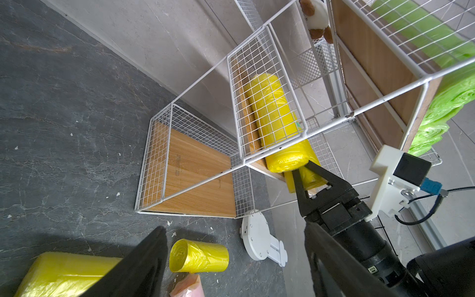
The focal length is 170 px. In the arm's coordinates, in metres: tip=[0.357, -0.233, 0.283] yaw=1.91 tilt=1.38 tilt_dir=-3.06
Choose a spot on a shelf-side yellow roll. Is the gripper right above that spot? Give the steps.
Shelf-side yellow roll: at (312, 181)
Spot straight below the gripper: (82, 276)
Gap right in the picture ~ 0.124 m
Gap up in the picture ~ 0.086 m
Picture right, in the arm's axes = (cos(yaw), sin(yaw)) = (cos(1.91), sin(1.91)) = (-0.333, 0.943)
Picture up, in the arm's axes = (-sin(yaw), cos(yaw)) = (-0.943, -0.333)
Move = gap right * picture right + gap up * picture up = 0.124 * (-0.333, 0.943) + 0.086 * (-0.943, -0.333) = (-0.122, 0.088) m
New position = tip + move = (0.357, -0.233) + (-0.122, 0.088) = (0.235, -0.145) m
Length of the move = sqrt((-0.122)**2 + 0.088**2) = 0.150 m
Lined up (within 0.02 m)? 0.150 >= 0.02, so no
